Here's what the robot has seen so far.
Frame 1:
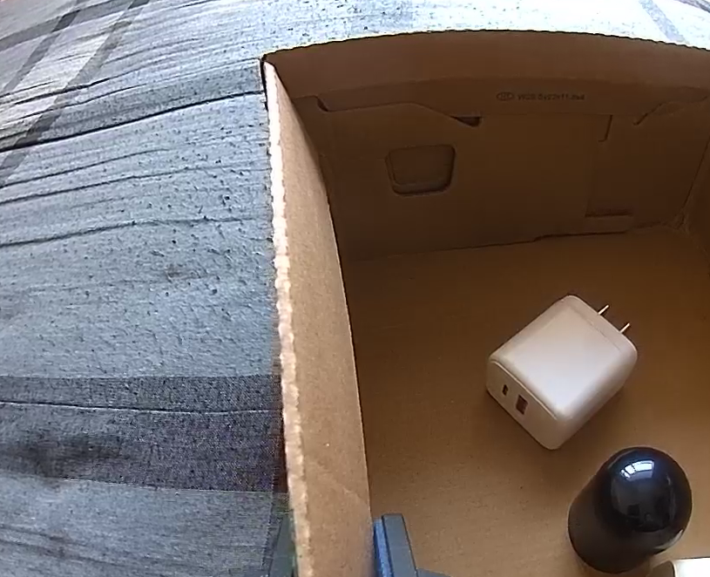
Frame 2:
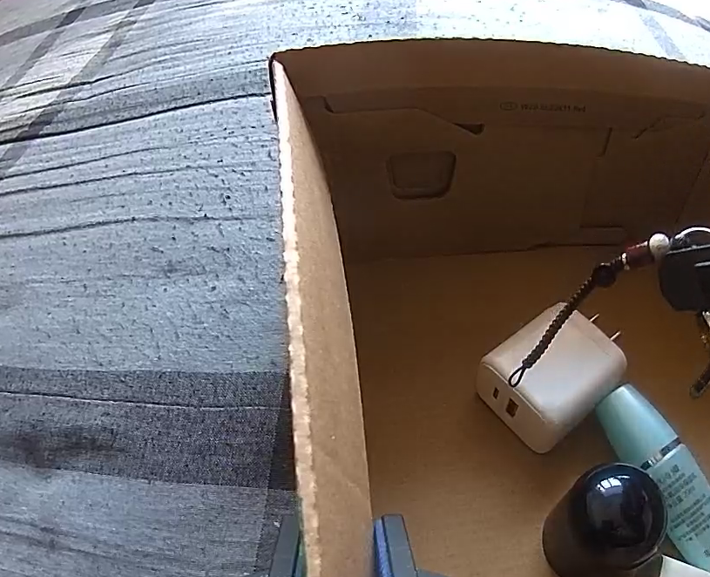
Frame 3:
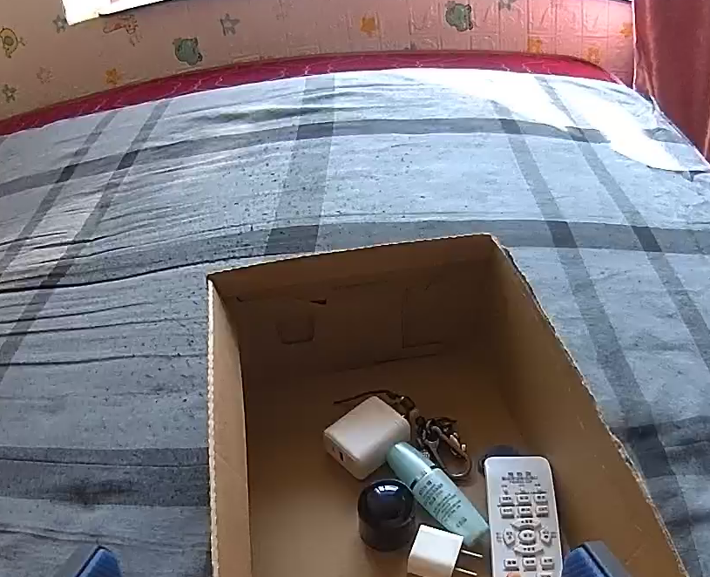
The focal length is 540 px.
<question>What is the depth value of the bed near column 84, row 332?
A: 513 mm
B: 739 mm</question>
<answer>A</answer>
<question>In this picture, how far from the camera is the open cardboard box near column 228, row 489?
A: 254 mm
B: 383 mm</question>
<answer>A</answer>
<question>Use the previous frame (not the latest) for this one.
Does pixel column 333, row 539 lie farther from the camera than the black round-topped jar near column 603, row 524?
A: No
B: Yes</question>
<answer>A</answer>
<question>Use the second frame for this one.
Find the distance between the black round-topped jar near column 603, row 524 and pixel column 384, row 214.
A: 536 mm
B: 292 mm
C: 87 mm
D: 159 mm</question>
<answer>D</answer>
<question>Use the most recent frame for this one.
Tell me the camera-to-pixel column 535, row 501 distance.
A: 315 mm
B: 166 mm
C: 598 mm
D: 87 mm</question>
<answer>A</answer>
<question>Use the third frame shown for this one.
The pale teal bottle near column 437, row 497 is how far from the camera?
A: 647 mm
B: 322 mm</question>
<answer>B</answer>
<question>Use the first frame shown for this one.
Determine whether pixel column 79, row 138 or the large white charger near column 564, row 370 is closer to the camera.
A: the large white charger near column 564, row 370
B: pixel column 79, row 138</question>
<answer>A</answer>
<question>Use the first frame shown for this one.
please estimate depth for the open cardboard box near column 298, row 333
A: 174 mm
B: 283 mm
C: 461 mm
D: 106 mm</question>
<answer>D</answer>
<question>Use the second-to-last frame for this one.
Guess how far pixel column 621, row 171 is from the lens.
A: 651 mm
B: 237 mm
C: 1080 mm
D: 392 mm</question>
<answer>B</answer>
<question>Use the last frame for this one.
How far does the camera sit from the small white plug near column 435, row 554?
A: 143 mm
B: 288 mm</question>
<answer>B</answer>
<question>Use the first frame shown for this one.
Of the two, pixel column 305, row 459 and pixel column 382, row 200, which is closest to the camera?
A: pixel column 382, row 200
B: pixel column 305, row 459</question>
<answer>B</answer>
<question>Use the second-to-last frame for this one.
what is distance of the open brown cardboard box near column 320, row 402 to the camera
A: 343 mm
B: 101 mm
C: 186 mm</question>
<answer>B</answer>
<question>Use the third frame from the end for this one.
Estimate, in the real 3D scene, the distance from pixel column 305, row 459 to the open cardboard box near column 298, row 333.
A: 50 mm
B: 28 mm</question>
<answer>B</answer>
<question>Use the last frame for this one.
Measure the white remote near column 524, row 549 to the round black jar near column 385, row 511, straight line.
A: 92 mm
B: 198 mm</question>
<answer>A</answer>
